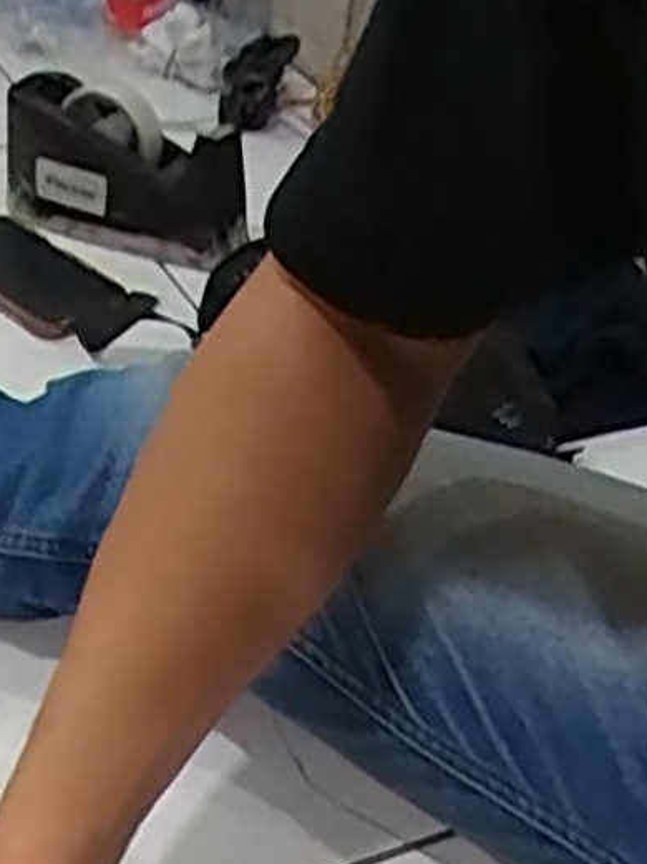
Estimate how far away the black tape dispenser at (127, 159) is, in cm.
93.6
